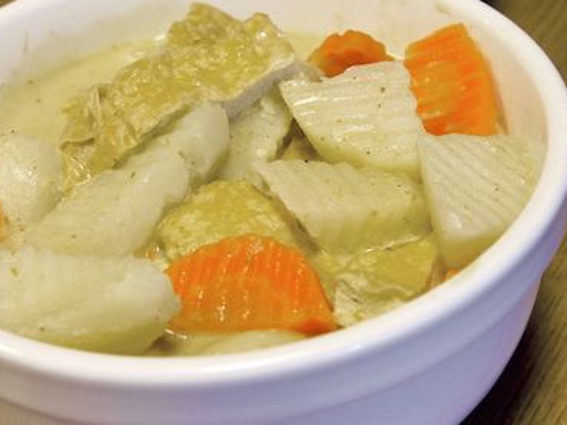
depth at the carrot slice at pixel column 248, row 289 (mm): 361
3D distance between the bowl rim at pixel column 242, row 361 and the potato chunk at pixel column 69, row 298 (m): 0.05
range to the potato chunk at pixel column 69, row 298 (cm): 35
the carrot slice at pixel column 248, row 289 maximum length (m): 0.04
